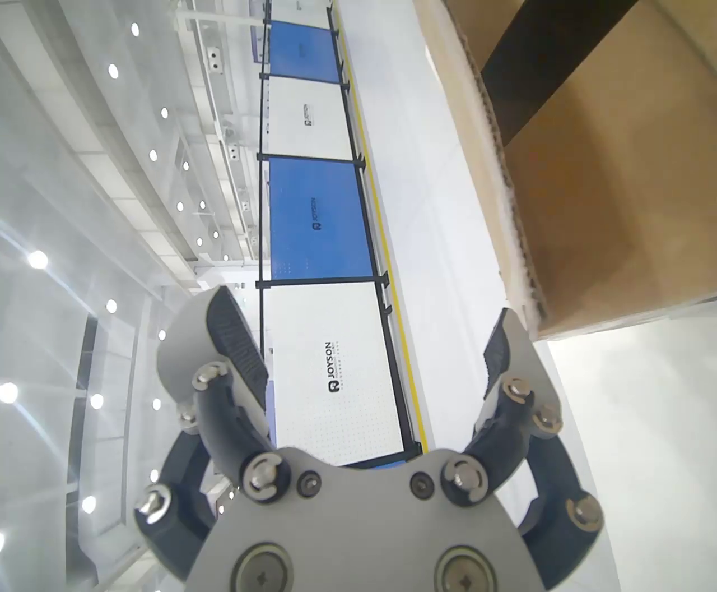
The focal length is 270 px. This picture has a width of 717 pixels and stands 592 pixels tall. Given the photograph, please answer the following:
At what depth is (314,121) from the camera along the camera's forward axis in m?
3.056

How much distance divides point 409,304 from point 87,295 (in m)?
10.406

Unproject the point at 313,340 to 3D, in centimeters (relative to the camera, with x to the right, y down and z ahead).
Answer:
(-42.4, 35.7, 215.0)

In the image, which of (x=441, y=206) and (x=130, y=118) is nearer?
(x=441, y=206)

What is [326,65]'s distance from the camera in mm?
3479

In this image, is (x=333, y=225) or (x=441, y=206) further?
(x=333, y=225)

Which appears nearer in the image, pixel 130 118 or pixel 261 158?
pixel 261 158

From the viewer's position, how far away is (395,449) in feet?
6.576

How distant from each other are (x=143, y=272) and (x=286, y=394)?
37.819 feet

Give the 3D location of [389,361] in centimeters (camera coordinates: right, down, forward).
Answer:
(19.2, 54.9, 225.8)

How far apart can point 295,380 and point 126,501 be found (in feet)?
36.675

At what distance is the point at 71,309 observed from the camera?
280.58 inches

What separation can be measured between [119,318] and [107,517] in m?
6.171

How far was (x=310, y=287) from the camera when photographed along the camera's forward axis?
231.0 cm

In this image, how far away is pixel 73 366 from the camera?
707.6 cm

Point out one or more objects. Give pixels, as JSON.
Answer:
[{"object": "box", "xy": [606, 235]}]

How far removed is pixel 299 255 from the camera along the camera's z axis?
2.393 meters

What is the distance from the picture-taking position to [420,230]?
1.877m
